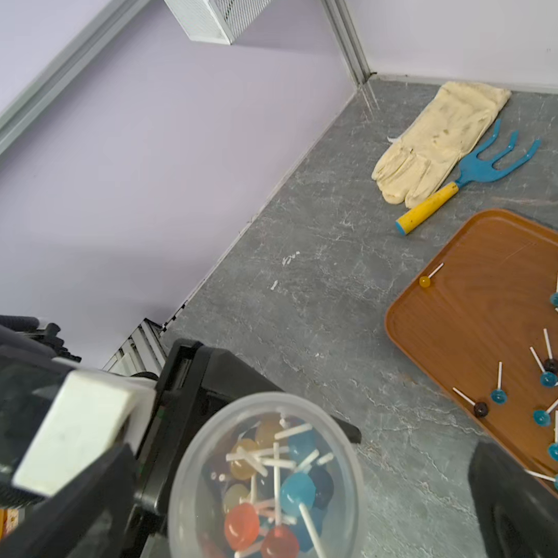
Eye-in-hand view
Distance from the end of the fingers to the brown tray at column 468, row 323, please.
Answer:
0.386m
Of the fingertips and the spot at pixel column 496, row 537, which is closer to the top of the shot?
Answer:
the fingertips
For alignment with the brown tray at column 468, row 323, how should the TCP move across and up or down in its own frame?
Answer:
right 0.201m / down 0.156m
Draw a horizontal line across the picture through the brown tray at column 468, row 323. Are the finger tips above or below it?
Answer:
below
